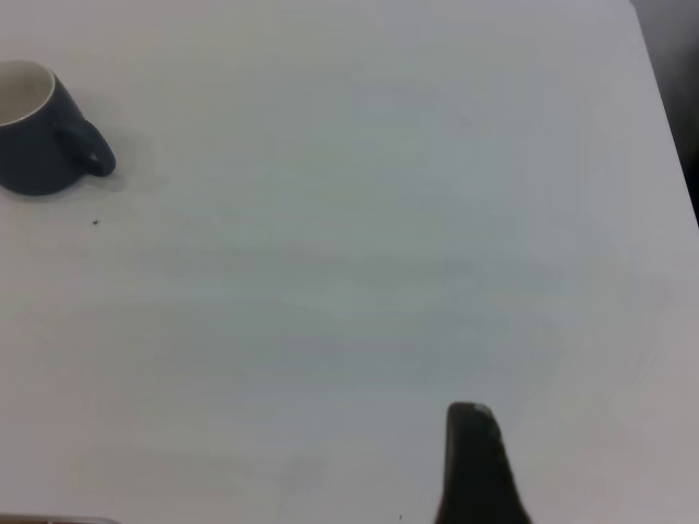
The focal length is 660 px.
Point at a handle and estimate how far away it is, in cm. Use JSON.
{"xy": [83, 142], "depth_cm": 55.6}
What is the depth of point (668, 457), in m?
0.461
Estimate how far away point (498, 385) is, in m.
0.490
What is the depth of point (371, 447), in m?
0.468
